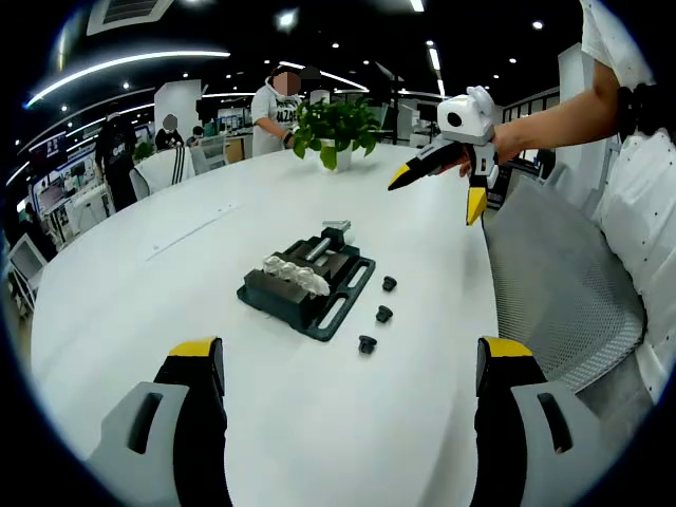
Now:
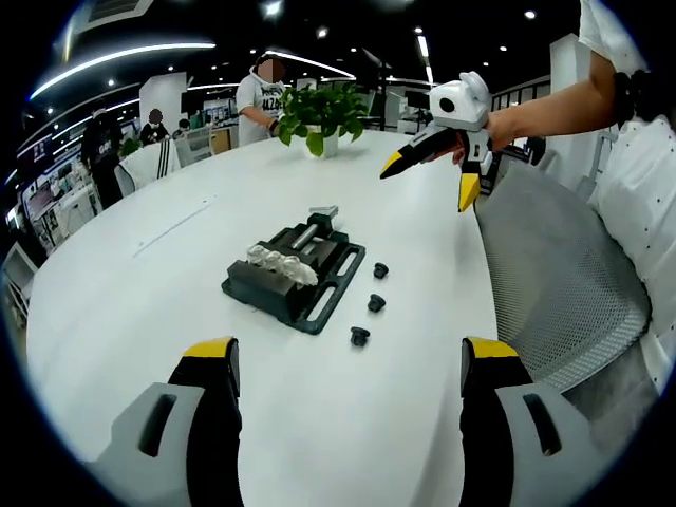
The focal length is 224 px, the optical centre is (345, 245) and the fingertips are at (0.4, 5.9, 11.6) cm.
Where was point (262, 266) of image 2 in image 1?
[277, 276]
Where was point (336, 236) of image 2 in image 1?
[348, 249]
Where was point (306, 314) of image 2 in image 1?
[318, 322]
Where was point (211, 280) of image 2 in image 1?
[226, 287]
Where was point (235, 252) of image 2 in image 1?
[251, 262]
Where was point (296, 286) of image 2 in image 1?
[309, 296]
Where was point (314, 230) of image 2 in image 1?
[327, 243]
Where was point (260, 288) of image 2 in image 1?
[274, 297]
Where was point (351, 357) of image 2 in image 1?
[359, 363]
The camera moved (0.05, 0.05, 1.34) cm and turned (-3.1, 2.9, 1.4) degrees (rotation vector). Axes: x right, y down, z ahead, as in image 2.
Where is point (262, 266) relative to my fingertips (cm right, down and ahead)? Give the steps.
In image 1: (277, 276)
Lens distortion: small
Corrected for the turn = (277, 276) rotated by (3.1, -2.9, -1.4) degrees = (266, 266)
Disparity in x = 266 − 262 = 4 px, too small to triangulate
Depth ≈ 22.2 cm
Right of the camera ≈ -8.7 cm
Down from the camera ≈ 2.2 cm
Offset = (right, down, depth) − fingertips = (-8.7, 2.2, 22.2) − (0.4, 5.9, 11.6) = (-9.1, -3.7, 10.6) cm
Would the fingertips close on that exact spot? no
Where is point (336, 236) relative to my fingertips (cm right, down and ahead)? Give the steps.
In image 1: (348, 249)
Lens distortion: small
Corrected for the turn = (348, 249) rotated by (3.1, -2.9, -1.4) degrees = (337, 237)
Disparity in x = 337 − 336 = 1 px, too small to triangulate
Depth ≈ 31.0 cm
Right of the camera ≈ -1.2 cm
Down from the camera ≈ -1.4 cm
Offset = (right, down, depth) − fingertips = (-1.2, -1.4, 31.0) − (0.4, 5.9, 11.6) = (-1.6, -7.3, 19.4) cm
Would the fingertips close on that exact spot? no
